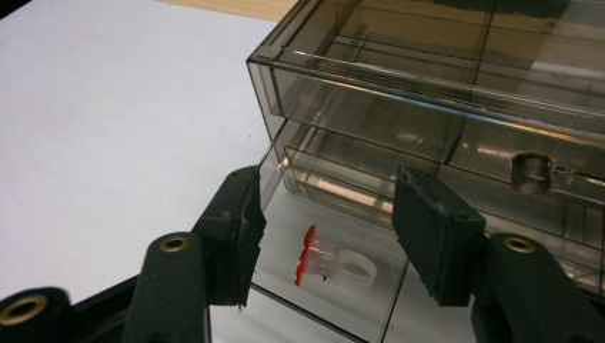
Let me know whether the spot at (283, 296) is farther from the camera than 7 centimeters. yes
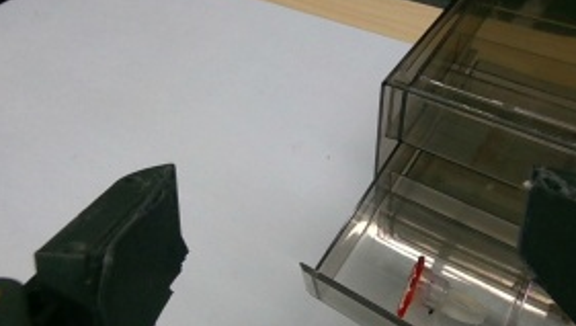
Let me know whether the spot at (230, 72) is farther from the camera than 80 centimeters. no
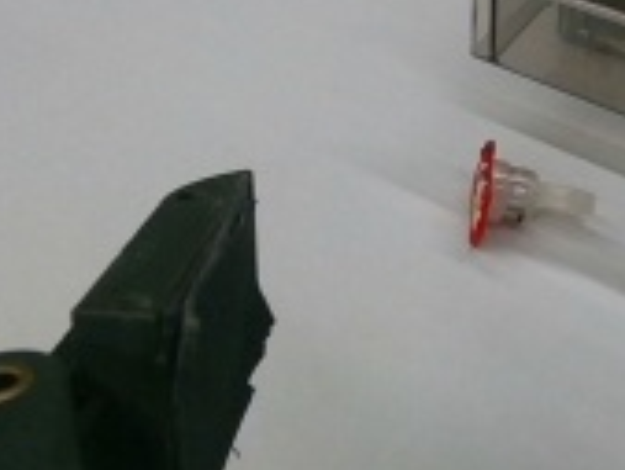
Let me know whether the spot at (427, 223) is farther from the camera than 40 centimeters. no
